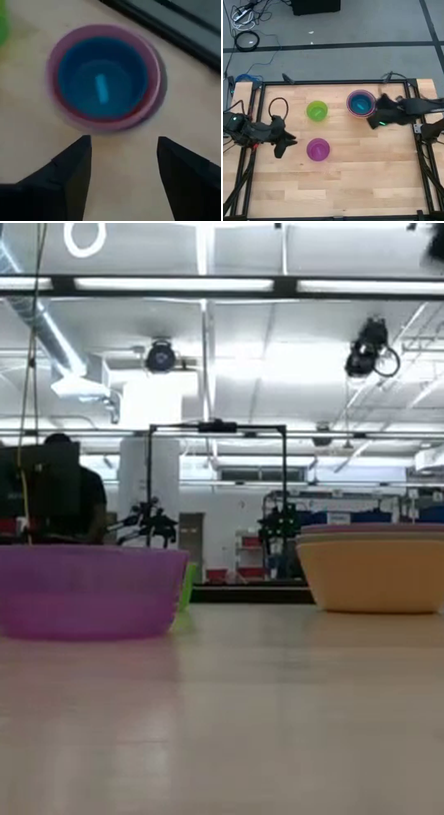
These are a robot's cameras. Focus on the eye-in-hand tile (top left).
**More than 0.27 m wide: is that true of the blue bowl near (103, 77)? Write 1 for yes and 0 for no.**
0

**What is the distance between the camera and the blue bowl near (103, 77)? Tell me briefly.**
The blue bowl near (103, 77) appears at a camera distance of 30.0 cm.

